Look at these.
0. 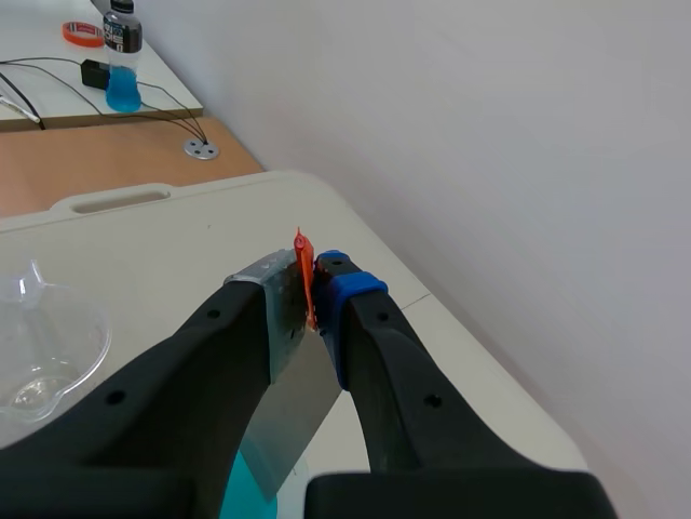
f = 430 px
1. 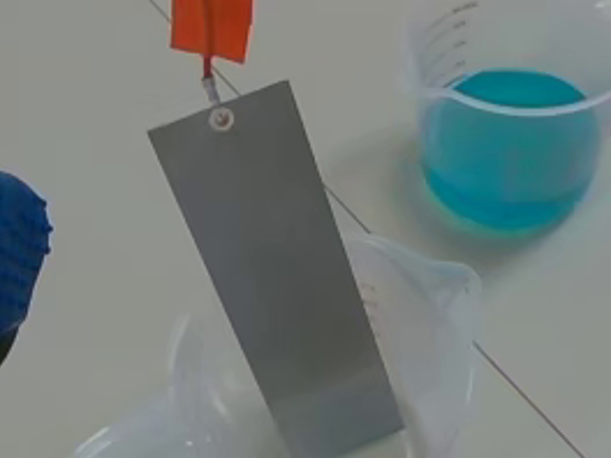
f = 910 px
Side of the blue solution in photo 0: left.
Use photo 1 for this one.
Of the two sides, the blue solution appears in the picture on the right.
